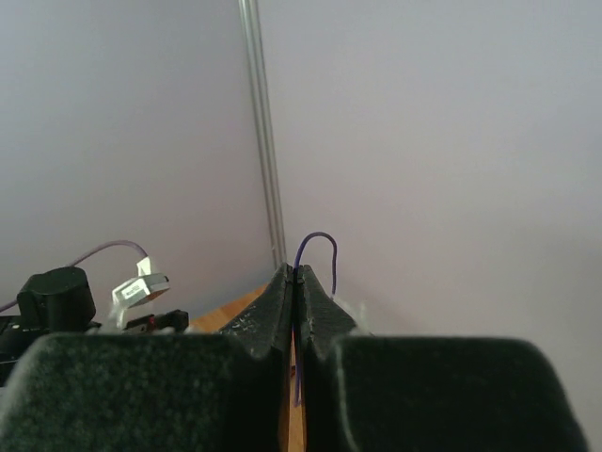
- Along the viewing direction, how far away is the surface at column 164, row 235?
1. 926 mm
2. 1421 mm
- 1
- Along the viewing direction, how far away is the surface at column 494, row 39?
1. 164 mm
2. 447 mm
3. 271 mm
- 2
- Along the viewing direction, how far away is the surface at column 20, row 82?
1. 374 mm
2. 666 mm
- 2
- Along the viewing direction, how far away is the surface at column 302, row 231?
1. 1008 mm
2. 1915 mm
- 1
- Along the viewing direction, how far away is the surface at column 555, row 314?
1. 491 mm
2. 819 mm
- 1
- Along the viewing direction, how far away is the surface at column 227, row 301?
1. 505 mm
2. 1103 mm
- 2
